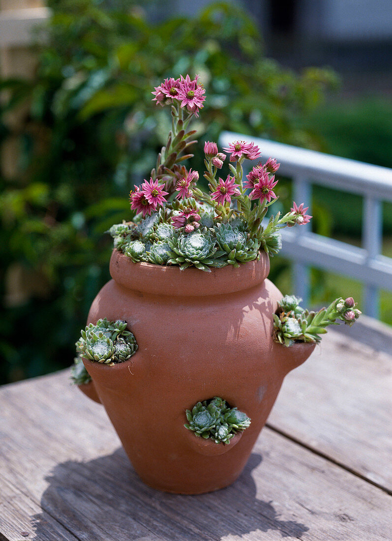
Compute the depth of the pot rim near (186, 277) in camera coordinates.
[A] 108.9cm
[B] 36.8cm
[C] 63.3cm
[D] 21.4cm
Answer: A
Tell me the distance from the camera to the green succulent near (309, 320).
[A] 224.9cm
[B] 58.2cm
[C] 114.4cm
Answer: C
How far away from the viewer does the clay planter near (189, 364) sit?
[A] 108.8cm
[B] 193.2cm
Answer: A
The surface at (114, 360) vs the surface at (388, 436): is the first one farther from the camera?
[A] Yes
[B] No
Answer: B
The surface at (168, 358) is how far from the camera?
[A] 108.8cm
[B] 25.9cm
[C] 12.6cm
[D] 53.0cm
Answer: A
